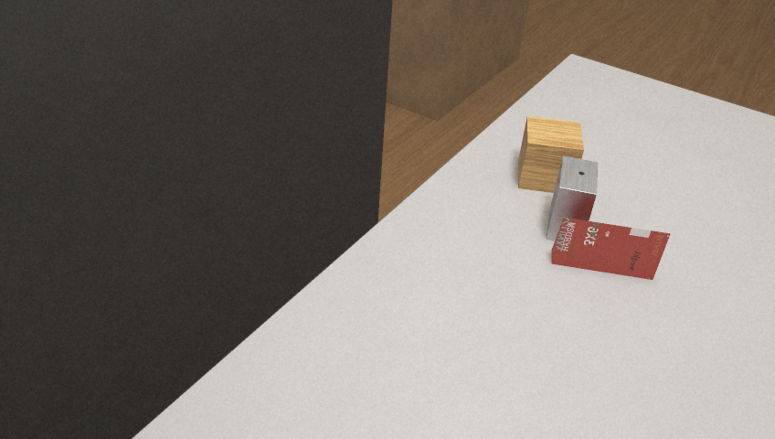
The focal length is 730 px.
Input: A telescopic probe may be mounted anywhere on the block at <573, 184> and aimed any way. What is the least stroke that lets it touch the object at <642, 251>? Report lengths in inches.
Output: 0.5
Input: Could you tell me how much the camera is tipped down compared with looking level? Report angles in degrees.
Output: 38
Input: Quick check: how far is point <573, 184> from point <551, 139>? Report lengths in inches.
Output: 3.8
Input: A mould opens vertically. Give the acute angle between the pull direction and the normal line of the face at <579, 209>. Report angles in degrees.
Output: 90
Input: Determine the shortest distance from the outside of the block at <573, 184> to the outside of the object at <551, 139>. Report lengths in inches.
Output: 1.1
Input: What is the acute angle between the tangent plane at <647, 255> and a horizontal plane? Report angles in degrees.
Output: 90
